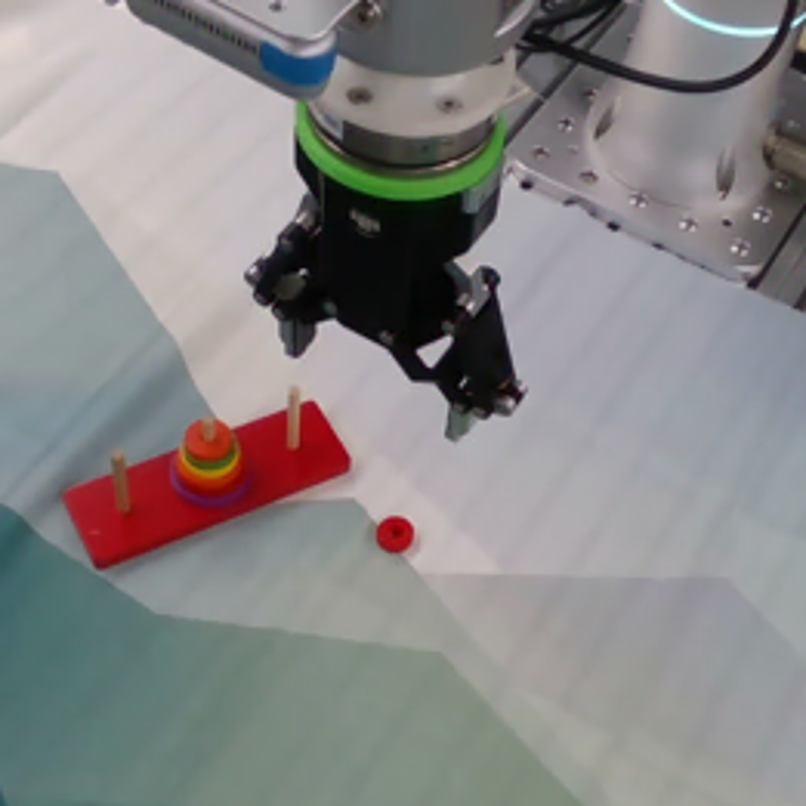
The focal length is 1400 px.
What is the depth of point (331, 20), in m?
0.509
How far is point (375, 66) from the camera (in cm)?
51.5
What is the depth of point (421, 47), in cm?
50.7
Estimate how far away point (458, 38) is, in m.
0.507
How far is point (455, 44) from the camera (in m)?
0.509
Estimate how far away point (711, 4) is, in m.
1.006
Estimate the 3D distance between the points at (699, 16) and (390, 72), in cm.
56.2
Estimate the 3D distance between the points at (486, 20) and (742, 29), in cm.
56.1
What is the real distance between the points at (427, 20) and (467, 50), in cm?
2.3
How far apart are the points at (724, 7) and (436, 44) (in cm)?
55.7
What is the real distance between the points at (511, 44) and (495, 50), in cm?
0.9
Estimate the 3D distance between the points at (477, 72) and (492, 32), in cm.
1.7
